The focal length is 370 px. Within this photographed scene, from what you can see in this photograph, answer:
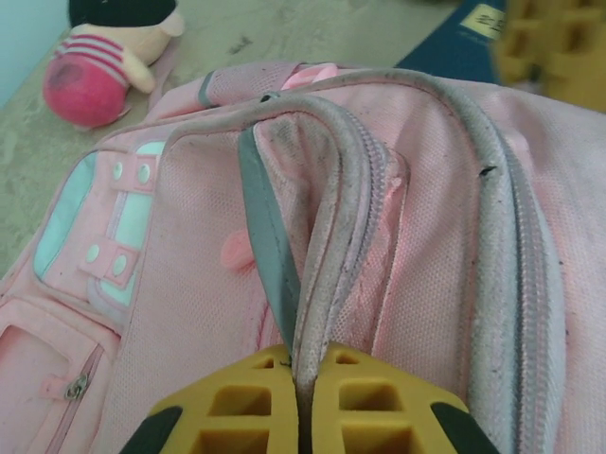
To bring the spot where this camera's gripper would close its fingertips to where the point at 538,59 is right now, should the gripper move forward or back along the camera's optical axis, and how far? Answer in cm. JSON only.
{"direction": "forward", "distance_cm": 2.5}

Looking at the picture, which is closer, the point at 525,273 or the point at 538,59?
the point at 525,273

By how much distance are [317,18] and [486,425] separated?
43.8 cm

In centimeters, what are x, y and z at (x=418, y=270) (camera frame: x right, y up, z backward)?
(3.1, -1.2, -9.8)

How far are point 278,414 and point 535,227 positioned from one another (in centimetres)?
7.4

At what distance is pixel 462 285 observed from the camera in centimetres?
9.0

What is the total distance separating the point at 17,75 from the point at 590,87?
23.33 inches

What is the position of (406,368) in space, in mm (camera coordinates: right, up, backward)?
(26, -35, -91)

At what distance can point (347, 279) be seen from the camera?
0.082m

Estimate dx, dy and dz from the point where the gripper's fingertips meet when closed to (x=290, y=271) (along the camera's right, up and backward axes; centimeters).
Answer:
(-0.4, 2.3, -0.5)

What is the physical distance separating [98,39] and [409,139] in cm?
39.1

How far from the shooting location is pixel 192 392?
0.068 meters

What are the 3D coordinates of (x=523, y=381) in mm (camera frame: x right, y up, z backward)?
(47, -33, -78)

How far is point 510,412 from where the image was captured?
0.076 metres

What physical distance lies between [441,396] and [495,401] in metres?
0.021

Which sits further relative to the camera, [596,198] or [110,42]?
[110,42]

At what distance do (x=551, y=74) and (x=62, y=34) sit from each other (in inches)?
23.40

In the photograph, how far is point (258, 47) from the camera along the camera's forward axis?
0.414 meters

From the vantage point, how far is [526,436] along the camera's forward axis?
0.247 feet

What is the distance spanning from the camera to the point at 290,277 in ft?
0.317

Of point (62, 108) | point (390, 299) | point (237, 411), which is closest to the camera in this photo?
point (237, 411)

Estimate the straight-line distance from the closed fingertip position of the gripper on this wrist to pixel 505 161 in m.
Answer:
0.072

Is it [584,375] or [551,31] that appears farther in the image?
[551,31]

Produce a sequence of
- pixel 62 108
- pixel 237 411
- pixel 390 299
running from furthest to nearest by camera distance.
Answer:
1. pixel 62 108
2. pixel 390 299
3. pixel 237 411

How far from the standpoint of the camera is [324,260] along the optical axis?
3.23 inches

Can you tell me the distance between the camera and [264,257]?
0.329ft

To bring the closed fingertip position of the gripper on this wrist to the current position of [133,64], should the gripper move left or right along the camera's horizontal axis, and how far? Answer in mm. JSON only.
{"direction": "left", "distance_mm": 179}
